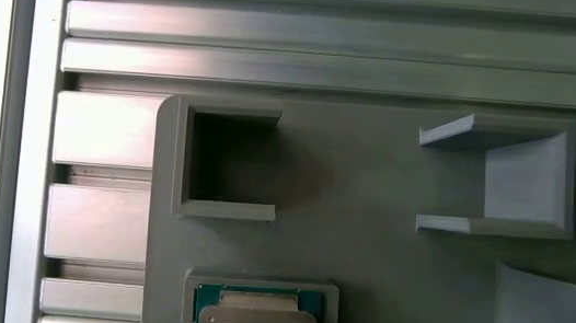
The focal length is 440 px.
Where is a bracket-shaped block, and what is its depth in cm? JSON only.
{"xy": [529, 159], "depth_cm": 15.0}
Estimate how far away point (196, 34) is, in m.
0.19
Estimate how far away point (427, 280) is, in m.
0.17
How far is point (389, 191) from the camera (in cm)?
17.6
